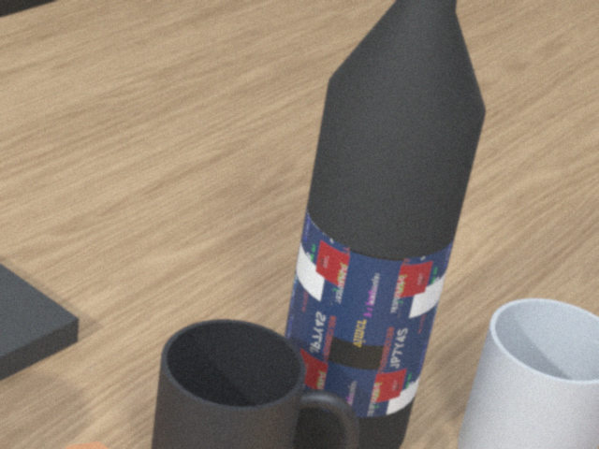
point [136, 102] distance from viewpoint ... 1136 millimeters.
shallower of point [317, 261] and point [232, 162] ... Point [317, 261].
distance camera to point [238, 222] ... 984 millimeters.
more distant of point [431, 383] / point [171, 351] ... Point [431, 383].
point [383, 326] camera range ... 704 millimeters.
